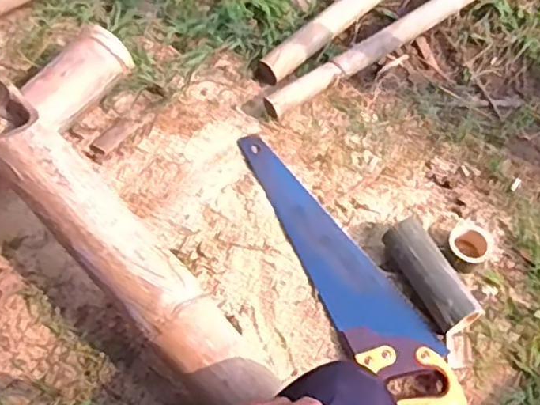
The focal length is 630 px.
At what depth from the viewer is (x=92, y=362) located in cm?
83.1

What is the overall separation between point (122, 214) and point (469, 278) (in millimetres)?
507

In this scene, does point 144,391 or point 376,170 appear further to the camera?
point 376,170

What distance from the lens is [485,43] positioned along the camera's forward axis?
3.792 feet

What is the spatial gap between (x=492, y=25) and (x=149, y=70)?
2.068 ft

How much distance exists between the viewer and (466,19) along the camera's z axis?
1169 mm

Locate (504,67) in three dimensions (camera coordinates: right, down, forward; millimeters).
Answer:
(427, -246, 1138)

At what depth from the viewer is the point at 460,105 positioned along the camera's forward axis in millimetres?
1100

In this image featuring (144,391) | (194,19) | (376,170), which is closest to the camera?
(144,391)

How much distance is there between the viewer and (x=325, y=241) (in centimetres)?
93.9

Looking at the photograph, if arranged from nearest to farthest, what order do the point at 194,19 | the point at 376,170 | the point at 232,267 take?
the point at 232,267 → the point at 376,170 → the point at 194,19

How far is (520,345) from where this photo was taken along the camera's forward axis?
0.874 metres

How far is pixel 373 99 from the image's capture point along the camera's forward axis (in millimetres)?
1100

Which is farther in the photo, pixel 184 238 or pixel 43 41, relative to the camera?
pixel 43 41

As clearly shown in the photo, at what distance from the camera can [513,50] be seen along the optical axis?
3.754ft

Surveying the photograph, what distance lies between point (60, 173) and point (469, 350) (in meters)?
0.589

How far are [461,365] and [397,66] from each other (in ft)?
1.795

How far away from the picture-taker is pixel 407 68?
44.60 inches

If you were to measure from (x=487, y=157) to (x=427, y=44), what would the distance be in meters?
0.253

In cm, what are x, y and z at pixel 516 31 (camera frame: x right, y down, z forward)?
(45.7, -31.7, 115.5)

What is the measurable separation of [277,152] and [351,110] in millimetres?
155

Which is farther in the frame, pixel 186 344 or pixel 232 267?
pixel 232 267

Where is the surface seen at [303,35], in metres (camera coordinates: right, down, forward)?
(0.058, -0.293, 1.110)
